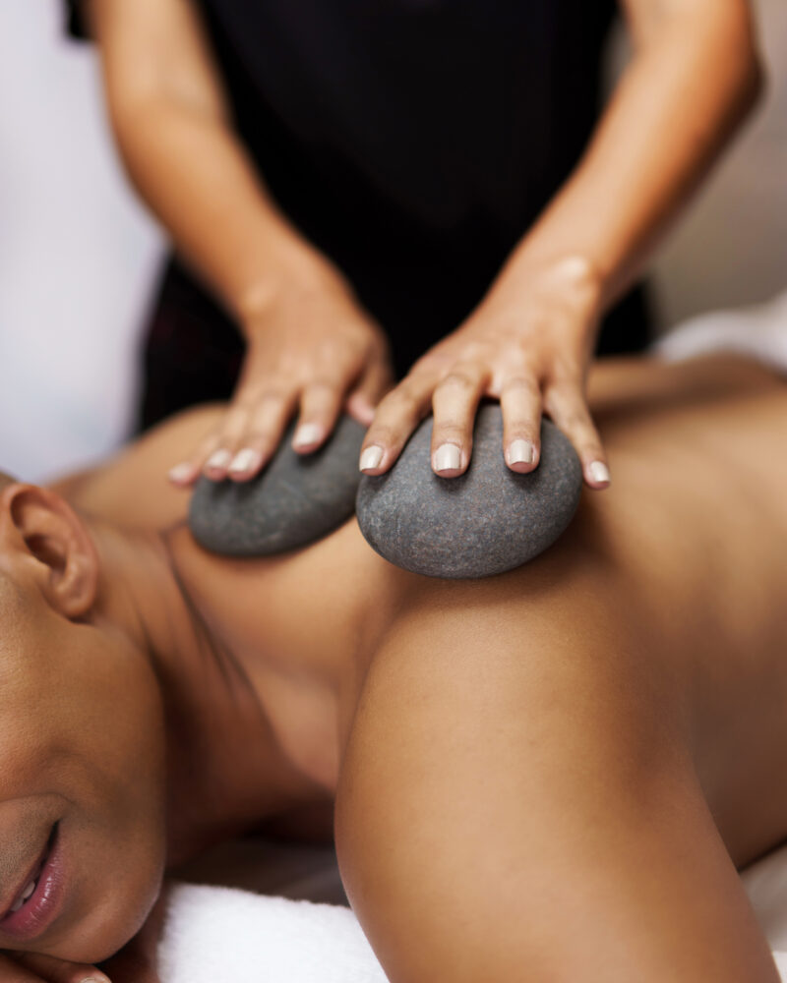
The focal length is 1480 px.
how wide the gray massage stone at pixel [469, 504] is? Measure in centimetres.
The true width of the gray massage stone at pixel [469, 504] is 9.0 centimetres.
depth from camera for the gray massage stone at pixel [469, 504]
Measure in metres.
The gray massage stone at pixel [469, 504] sits 0.588 metres from the camera.
